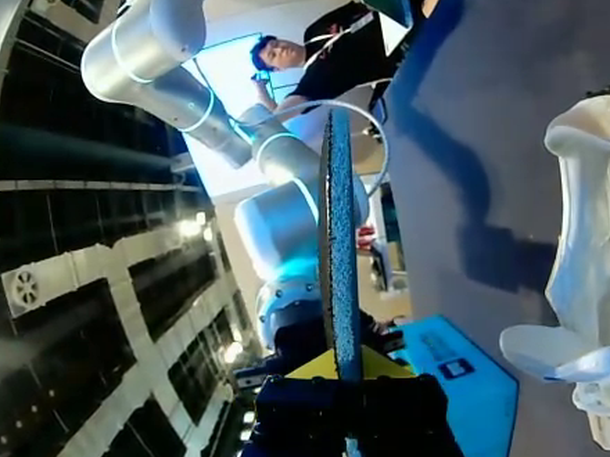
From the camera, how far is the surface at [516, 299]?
13.0 in

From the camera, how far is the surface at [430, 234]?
26.5 in

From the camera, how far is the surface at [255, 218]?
13.7 in

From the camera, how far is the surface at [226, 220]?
94.6 in

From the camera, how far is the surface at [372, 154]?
84.6 in

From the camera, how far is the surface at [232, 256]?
97.6 in

